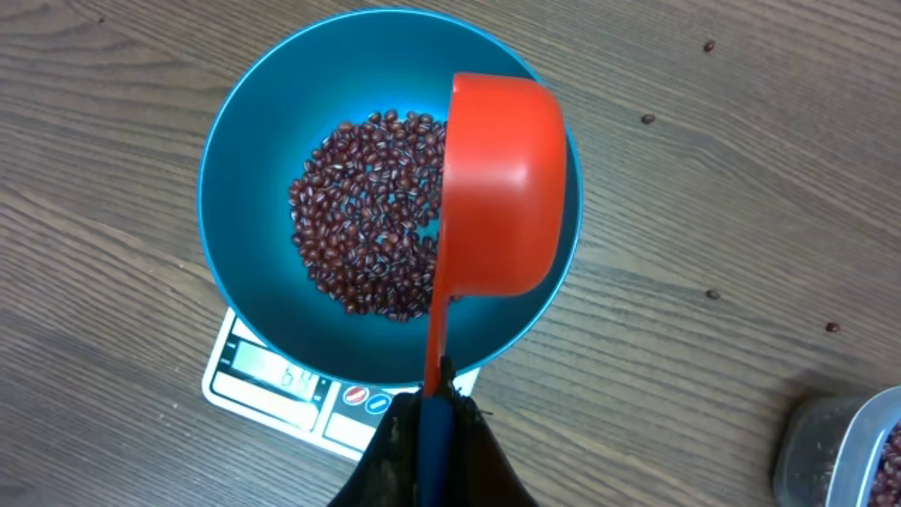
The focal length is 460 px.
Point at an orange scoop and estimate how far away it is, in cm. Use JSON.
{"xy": [504, 145], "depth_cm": 10.5}
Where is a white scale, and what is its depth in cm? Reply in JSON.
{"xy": [327, 410], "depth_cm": 27.2}
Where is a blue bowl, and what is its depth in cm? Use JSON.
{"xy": [376, 58], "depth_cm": 22.8}
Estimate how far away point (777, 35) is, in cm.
32.2
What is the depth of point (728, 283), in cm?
30.4
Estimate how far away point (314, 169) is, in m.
0.254
